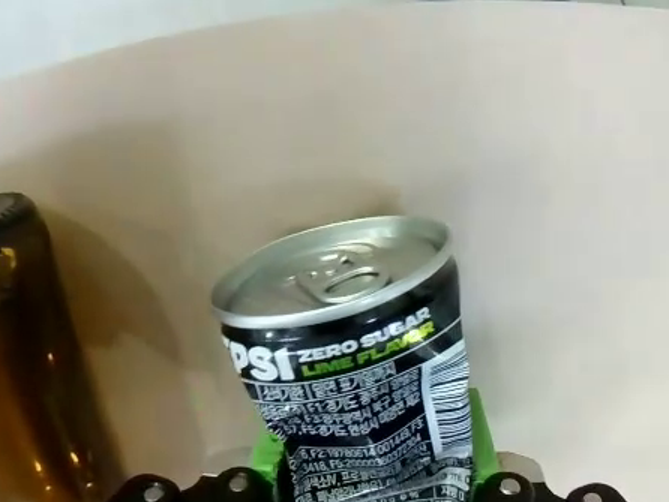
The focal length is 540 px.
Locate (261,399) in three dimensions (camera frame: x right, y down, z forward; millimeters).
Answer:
(-16, 31, 110)

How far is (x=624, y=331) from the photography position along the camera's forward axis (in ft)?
0.483

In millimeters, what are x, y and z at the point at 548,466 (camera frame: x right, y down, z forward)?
(71, 71, 160)

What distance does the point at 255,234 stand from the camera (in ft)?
0.431

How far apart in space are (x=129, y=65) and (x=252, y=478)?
97 millimetres

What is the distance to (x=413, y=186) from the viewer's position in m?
0.130

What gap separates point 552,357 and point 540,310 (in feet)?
0.055

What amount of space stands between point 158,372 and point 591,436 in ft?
0.453

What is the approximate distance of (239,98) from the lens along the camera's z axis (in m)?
0.121

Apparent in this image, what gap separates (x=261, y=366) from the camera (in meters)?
0.107

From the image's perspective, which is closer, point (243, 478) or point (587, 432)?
point (243, 478)

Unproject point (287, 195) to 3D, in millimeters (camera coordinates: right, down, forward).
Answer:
(-11, -13, 129)

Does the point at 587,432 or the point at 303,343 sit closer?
the point at 303,343

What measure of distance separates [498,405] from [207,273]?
0.092 meters

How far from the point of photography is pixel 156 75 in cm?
11.8

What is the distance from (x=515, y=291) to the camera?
141 millimetres

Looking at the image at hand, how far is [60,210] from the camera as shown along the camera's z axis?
125mm

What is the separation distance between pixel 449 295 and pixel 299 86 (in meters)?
0.058

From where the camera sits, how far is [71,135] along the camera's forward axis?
0.393ft

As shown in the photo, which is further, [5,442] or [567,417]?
[567,417]

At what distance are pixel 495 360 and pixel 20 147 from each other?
0.140 m
